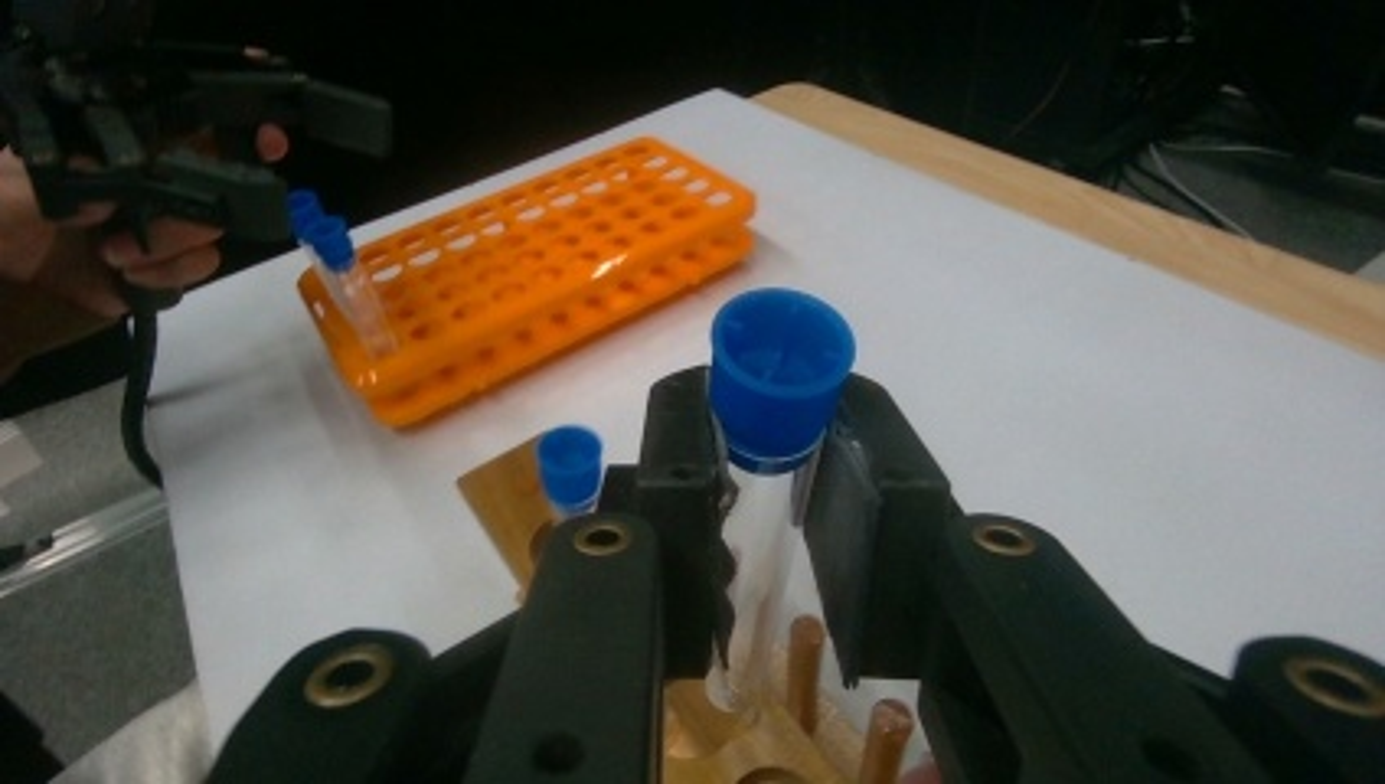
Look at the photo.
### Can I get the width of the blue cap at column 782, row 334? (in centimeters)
Maybe 1.3 centimeters.

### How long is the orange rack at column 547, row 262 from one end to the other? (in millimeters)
239 millimeters end to end.

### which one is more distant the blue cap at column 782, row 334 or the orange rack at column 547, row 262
The orange rack, by depth.

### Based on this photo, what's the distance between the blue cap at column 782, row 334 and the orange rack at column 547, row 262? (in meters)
Just about 0.330 meters.

